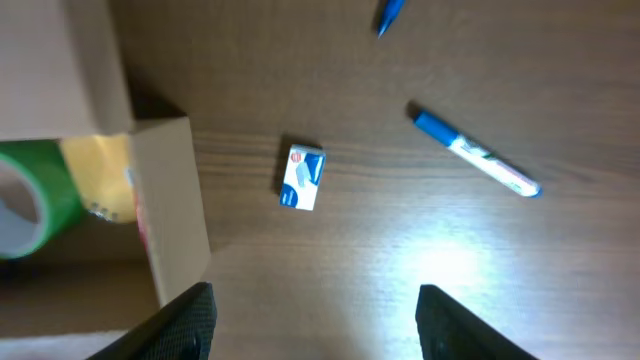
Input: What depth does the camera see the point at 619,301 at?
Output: ~35.1 centimetres
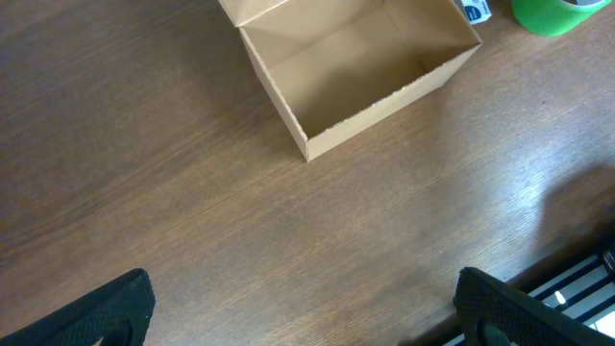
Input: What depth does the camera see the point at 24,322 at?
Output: ~36.5 centimetres
